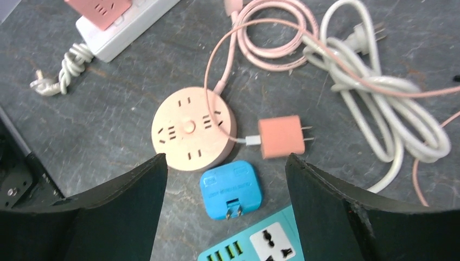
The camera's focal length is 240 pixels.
which one closer to camera, the blue adapter or the pink plug at pixel [101, 11]?
Answer: blue adapter
the blue adapter broader than 4 cm
Yes or no?
Answer: yes
Distance, the pink plug at pixel [101, 11] to the blue adapter at pixel [229, 182] (centimeters)? Number only.
Answer: 28.5
